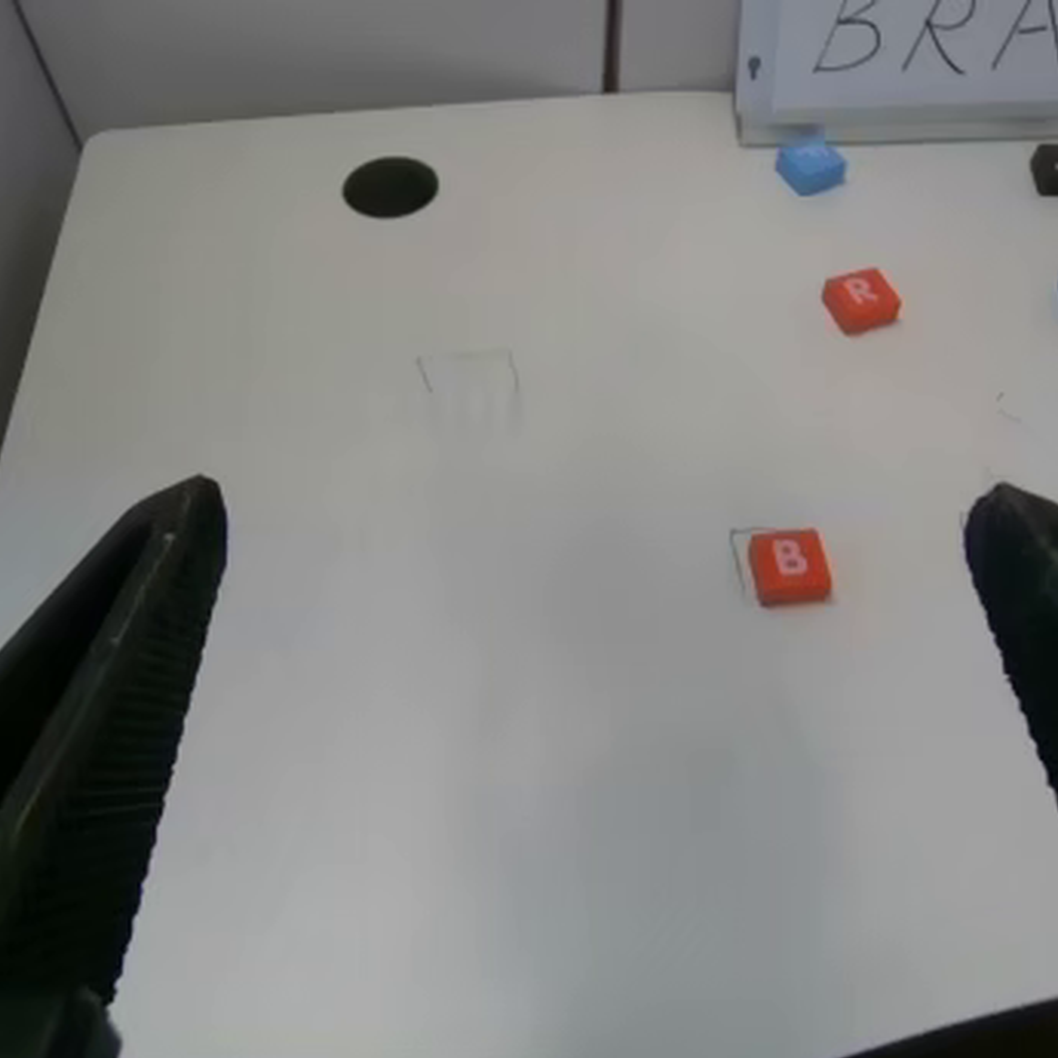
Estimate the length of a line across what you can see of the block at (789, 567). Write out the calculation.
Real size ≈ 3.3 cm
Endpoints: (754, 571), (827, 564)
Size in pixels = sqrt((827 - 754)^2 + (571 - 564)^2) = 73 px
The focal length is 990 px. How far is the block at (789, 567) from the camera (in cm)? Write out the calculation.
Depth = focal length * real size / size in pixels = 990 * 3.3 / 73 = 44.8 cm
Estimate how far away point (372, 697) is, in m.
0.421
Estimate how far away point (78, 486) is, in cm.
48.7
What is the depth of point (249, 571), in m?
0.458
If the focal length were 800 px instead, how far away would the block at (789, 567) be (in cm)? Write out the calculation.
Depth = focal length * real size / size in pixels = 800 * 3.3 / 73 = 36.2 cm
